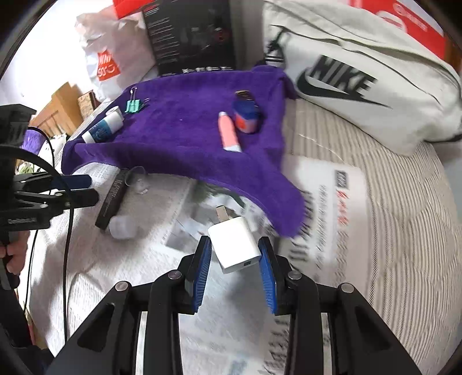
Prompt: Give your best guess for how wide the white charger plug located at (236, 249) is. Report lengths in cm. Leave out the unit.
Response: 2.5

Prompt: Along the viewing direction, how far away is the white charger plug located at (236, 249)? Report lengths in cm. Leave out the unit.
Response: 10.2

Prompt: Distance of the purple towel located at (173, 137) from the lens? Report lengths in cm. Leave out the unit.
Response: 21.3

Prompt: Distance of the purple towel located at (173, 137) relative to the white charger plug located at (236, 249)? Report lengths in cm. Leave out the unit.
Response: 17.5

